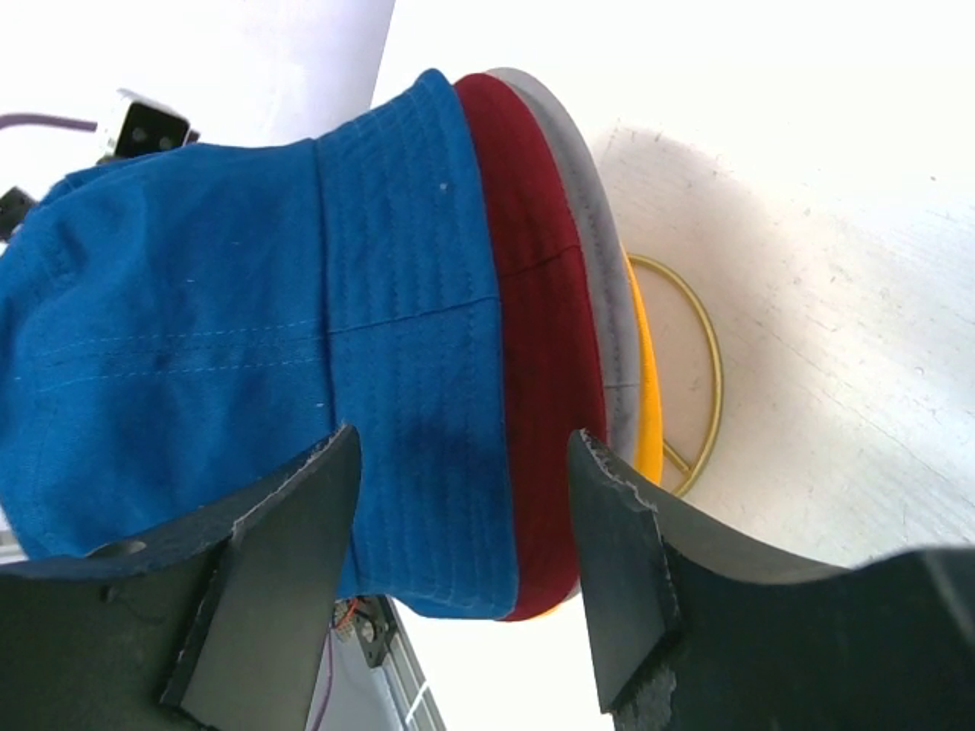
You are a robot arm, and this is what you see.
Is the gripper located left or right of the blue hat at [210, 305] in the camera view?

Right.

Which horizontal direction, as seen in the wrist camera image, should the dark red hat at [553, 379] be moved so it's aligned with the gripper?

Left.

